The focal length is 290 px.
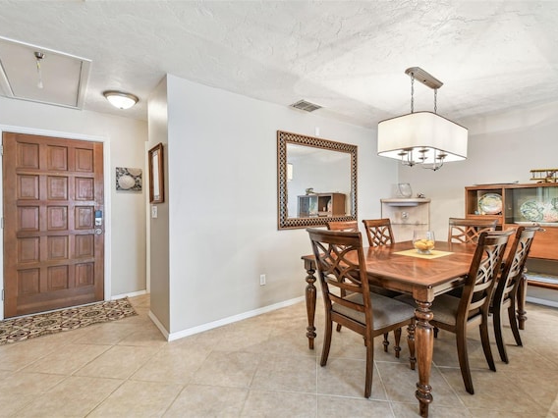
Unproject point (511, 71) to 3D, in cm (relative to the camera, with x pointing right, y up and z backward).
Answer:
(200, 119, -249)

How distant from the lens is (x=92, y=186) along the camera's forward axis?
3.43m

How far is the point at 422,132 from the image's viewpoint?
2.07 meters

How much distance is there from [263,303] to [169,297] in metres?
1.06

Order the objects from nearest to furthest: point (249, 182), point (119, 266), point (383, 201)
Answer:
point (249, 182)
point (119, 266)
point (383, 201)

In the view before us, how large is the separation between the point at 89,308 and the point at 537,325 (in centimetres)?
470

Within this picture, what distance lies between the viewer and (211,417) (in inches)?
63.7

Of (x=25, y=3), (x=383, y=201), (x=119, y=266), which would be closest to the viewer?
(x=25, y=3)

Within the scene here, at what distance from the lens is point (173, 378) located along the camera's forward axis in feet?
6.48

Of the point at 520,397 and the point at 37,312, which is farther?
the point at 37,312

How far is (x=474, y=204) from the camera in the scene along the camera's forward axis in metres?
3.75

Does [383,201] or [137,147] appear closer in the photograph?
[137,147]

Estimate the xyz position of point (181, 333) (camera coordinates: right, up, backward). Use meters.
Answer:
(-0.88, -1.12, -2.57)

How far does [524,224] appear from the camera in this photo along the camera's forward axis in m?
3.35

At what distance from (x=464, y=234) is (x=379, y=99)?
1778 mm

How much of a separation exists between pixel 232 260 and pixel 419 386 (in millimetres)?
1867

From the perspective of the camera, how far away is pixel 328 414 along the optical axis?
1633mm

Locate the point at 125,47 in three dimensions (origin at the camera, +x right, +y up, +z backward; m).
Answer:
(-1.12, 1.17, -2.06)

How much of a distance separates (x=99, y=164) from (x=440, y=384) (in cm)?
398

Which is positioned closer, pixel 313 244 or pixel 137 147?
pixel 313 244

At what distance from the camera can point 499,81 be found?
271 cm

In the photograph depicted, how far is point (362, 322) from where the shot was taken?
5.96 feet

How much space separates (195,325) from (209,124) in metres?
1.90
